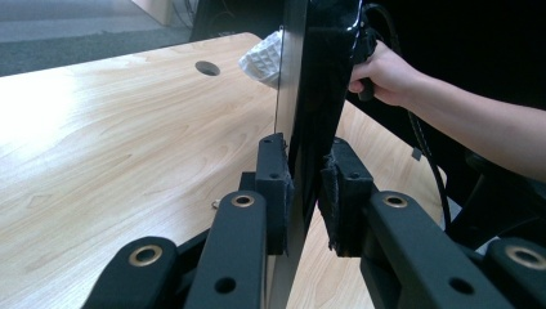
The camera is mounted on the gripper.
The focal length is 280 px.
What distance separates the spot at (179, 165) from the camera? 14 in from the camera.
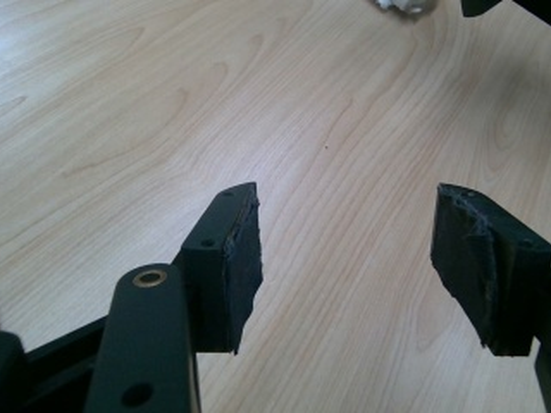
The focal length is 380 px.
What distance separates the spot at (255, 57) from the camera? 12 in from the camera.
